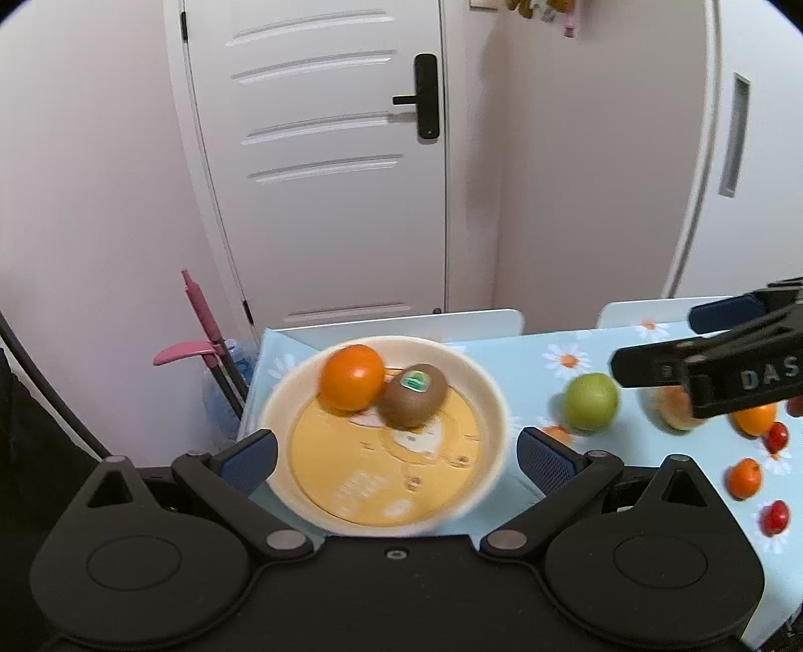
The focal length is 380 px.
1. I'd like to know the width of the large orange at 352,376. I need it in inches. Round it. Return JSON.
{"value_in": 2}
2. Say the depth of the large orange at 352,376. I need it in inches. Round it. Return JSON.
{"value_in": 12}
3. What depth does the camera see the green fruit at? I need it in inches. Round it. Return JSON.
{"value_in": 11}
